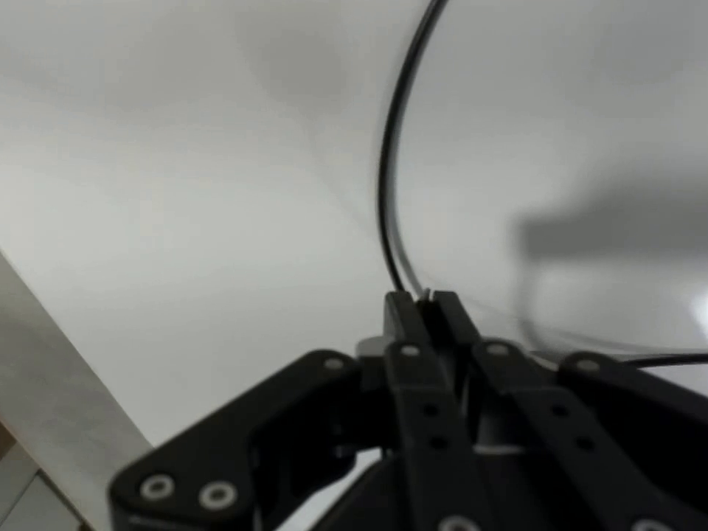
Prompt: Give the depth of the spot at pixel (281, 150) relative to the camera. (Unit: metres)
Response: About 0.219 meters from the camera.

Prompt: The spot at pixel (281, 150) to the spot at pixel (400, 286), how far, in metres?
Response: My estimate is 0.079 meters.

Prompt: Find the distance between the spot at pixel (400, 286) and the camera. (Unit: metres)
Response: Estimated at 0.243 meters.

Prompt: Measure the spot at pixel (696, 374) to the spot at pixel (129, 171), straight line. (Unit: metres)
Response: Estimated: 0.265 meters.

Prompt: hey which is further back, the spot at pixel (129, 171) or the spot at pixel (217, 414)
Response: The more distant is the spot at pixel (129, 171).

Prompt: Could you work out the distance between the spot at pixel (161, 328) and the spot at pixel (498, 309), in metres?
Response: Close to 0.179 meters.

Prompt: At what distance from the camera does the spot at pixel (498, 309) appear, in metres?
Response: The spot at pixel (498, 309) sits about 0.244 meters away.

